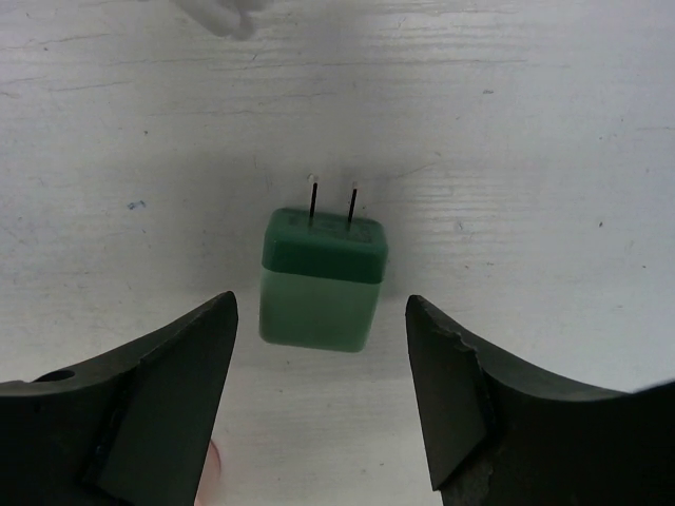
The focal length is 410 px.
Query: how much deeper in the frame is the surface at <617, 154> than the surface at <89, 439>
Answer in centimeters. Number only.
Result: 8.3
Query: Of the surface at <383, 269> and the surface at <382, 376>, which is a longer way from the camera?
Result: surface at <382, 376>
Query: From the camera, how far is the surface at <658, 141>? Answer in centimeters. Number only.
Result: 14.4
